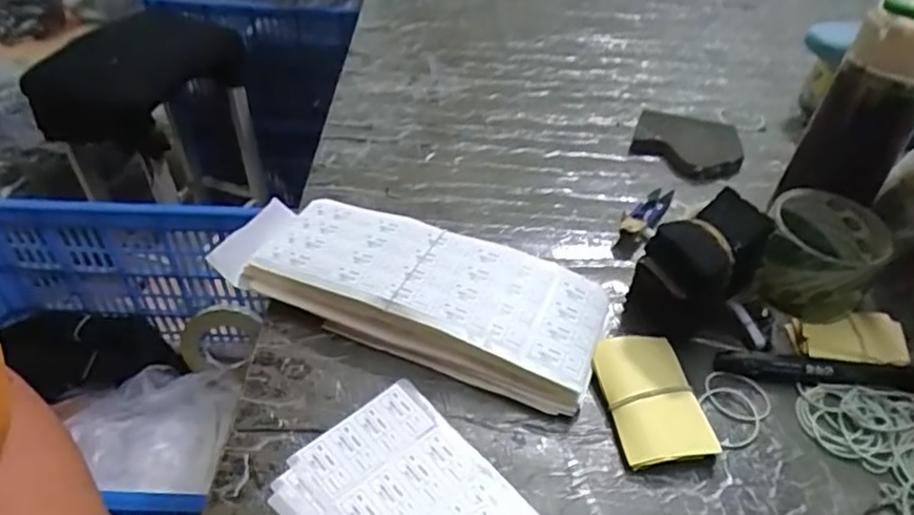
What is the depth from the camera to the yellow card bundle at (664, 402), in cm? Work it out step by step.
Opposite edges: (629, 335), (673, 461)
Actual span parallel to the image plane ≈ 9.1 cm
Span in the image = sqrt((673 - 629)^2 + (461 - 335)^2) = 133 px
Focal length ≈ 630 px
Distance from the camera = focal length * actual span / span in the image = 630 * 9.1 / 133 = 43.1 cm
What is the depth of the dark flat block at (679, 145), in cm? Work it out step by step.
Opposite edges: (632, 136), (744, 158)
Actual span parallel to the image plane ≈ 11.4 cm
Span in the image = sqrt((744 - 632)^2 + (158 - 136)^2) = 114 px
Distance from the camera = focal length * actual span / span in the image = 630 * 11.4 / 114 = 63.0 cm
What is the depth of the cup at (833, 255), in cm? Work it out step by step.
Opposite edges: (763, 255), (892, 255)
Actual span parallel to the image plane ≈ 10.0 cm
Span in the image = 892 - 763 = 129 px
Distance from the camera = focal length * actual span / span in the image = 630 * 10.0 / 129 = 48.8 cm
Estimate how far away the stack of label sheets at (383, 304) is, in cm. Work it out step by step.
Opposite edges: (217, 244), (588, 382)
Actual span parallel to the image plane ≈ 30.2 cm
Span in the image = sqrt((588 - 217)^2 + (382 - 244)^2) = 396 px
Distance from the camera = focal length * actual span / span in the image = 630 * 30.2 / 396 = 48.0 cm
